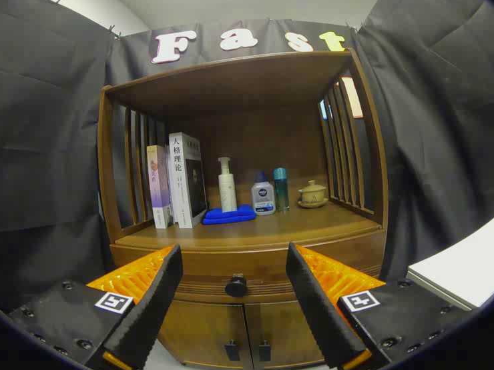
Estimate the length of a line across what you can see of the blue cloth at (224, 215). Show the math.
True span ≈ 12.5 cm
Opposite edges: (204, 218), (253, 211)
Span in pixels = √((253 - 204)² + (218 - 211)²) = 49 px
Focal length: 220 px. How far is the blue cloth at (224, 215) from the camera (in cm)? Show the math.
Depth = focal length · true span / span in pixels = 220 · 12.5 / 49 = 56.1 cm
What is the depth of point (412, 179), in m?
0.866
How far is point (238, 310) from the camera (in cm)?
30.8
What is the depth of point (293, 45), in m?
1.147
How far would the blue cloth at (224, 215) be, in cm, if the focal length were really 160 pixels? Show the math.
Depth = focal length · true span / span in pixels = 160 · 12.5 / 49 = 40.8 cm
